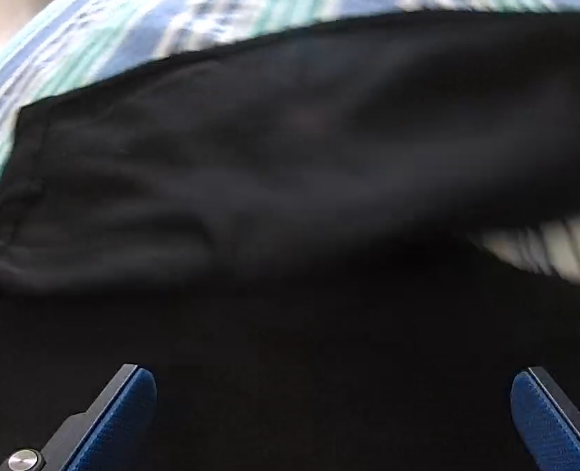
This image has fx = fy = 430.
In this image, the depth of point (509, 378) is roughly 4.8 inches.
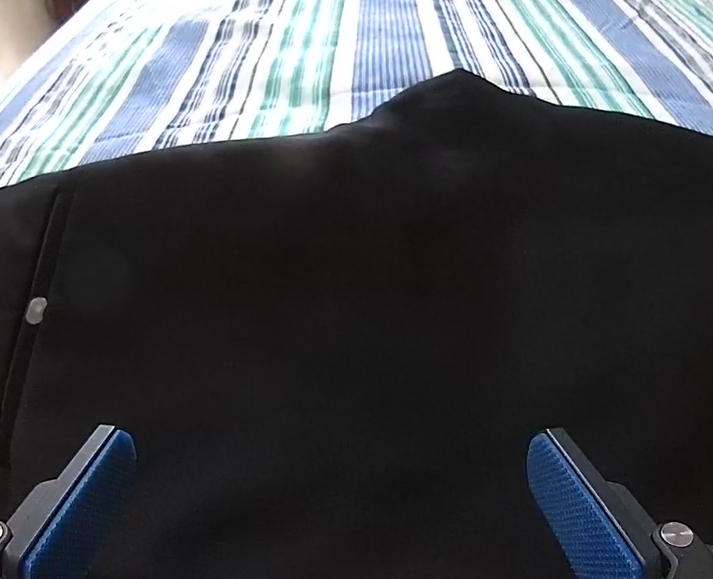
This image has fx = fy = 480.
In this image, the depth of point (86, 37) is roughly 20.0 inches.
